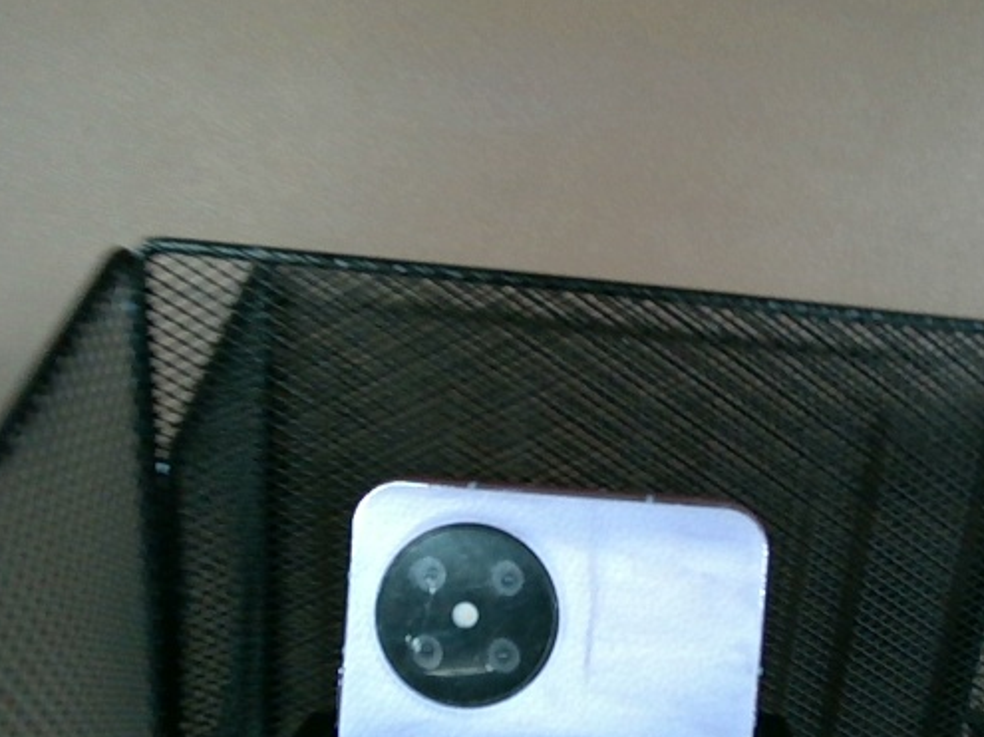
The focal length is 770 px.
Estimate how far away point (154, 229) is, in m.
0.219
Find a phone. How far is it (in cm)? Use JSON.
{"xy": [551, 650], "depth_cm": 13.2}
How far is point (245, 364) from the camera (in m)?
0.216
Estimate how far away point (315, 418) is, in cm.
23.2
